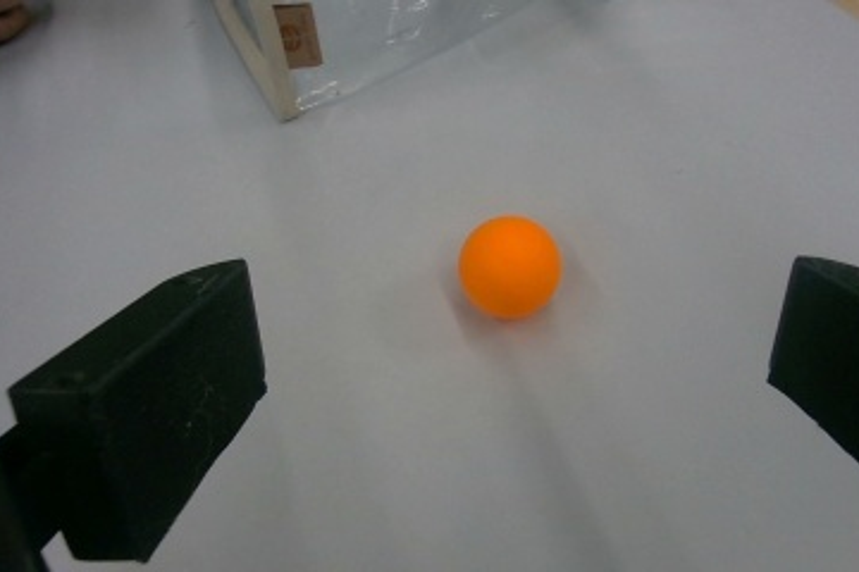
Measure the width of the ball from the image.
3.9cm
